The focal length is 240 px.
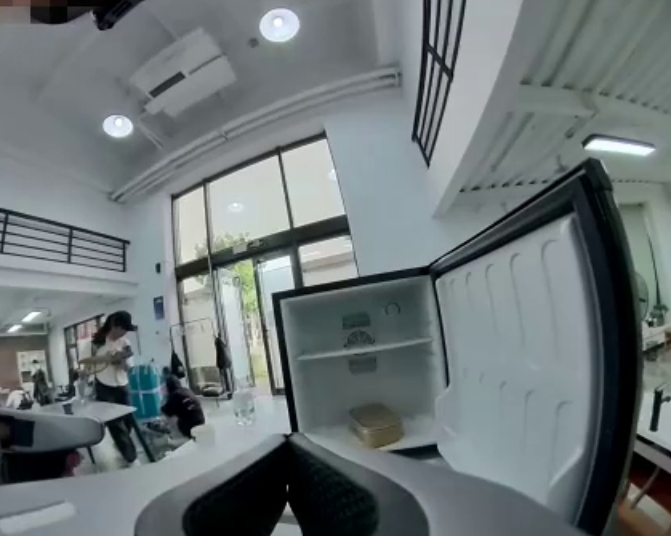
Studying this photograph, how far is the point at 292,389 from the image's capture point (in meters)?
0.530

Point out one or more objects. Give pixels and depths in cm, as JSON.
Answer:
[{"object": "container", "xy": [375, 423], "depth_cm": 53.8}]

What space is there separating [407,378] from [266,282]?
11.698ft

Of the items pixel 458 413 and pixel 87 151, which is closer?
pixel 458 413

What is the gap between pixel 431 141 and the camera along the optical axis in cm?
311.1

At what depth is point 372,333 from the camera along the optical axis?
74.8 centimetres

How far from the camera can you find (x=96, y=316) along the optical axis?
12.274ft

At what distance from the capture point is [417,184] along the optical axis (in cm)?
349.5

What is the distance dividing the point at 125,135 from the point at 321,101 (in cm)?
342.5

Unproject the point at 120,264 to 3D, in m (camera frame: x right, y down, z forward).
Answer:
(-4.471, -0.282, 3.946)

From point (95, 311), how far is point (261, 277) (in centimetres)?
423.9

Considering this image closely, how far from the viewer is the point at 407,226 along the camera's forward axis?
11.165 ft

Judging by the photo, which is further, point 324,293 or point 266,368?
point 266,368

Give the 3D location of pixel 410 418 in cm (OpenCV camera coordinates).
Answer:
(24.4, 43.7, 63.7)

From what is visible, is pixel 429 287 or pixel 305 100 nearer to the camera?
pixel 429 287

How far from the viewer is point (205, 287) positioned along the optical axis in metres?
3.995

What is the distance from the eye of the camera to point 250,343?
3.764 m

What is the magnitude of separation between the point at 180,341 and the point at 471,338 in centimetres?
466.4
